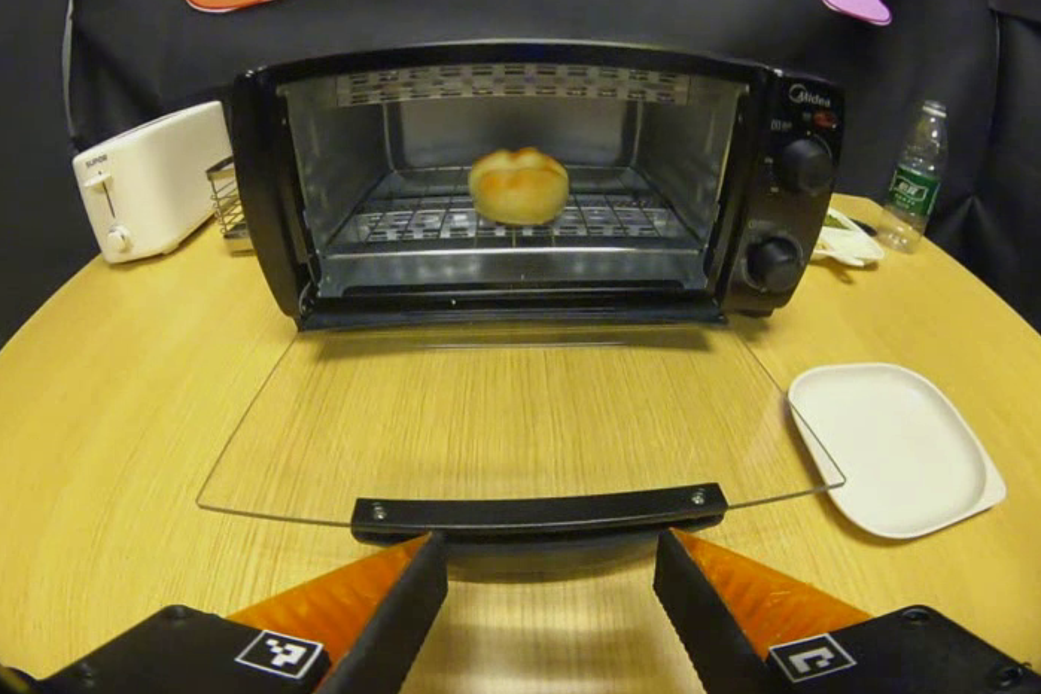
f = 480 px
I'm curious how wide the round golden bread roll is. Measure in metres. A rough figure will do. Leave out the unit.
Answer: 0.07
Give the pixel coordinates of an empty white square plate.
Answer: x=895, y=449
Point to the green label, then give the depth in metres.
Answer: x=916, y=177, 0.37 m
